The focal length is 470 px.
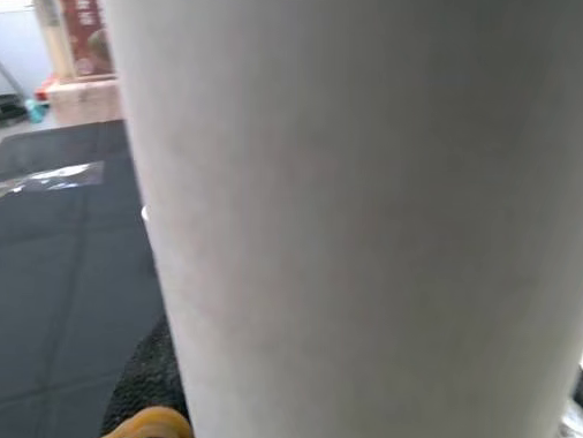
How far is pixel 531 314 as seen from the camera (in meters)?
0.050

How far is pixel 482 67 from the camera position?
38 mm

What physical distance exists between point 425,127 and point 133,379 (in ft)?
0.167

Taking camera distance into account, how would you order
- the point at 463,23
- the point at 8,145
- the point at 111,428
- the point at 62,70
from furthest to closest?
the point at 62,70
the point at 8,145
the point at 111,428
the point at 463,23

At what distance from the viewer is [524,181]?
42mm

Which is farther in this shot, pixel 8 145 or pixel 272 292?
pixel 8 145

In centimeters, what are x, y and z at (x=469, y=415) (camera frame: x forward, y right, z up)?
(5.6, 2.1, -2.3)

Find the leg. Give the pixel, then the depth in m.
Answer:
(373,216), 0.043 m

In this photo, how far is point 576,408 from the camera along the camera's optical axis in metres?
0.067

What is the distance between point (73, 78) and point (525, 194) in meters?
1.098

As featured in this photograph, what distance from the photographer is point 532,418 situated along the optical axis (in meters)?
0.059

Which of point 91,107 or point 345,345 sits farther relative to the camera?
point 91,107

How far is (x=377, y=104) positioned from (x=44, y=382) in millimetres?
309

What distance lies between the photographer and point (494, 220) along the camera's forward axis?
44mm

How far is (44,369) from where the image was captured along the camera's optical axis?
289mm

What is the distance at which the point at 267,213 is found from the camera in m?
0.045

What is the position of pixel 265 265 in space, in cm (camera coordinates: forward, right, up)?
(4.8, -0.3, -0.5)

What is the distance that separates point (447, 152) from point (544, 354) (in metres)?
0.029
